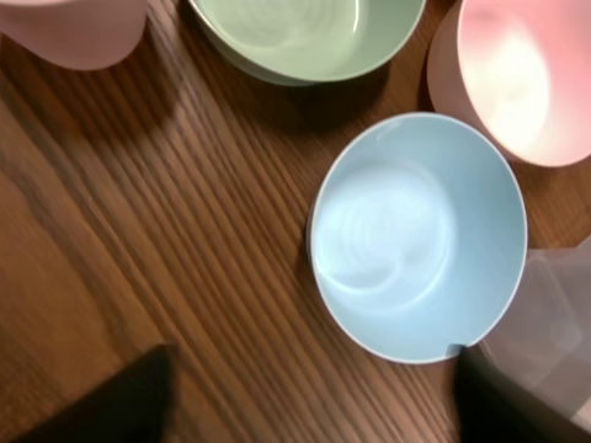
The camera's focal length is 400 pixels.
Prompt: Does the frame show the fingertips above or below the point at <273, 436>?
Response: above

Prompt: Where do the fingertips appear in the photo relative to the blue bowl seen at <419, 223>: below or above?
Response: below

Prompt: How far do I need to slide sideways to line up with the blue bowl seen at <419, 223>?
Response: 6.2 cm right

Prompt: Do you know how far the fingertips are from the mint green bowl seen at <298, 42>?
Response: 17.8 cm

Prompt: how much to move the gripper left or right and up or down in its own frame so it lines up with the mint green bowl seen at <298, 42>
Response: 0.8 cm left; 6.5 cm up

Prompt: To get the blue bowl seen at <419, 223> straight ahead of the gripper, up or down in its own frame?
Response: down

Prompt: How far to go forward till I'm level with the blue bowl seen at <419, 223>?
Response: 14.1 cm

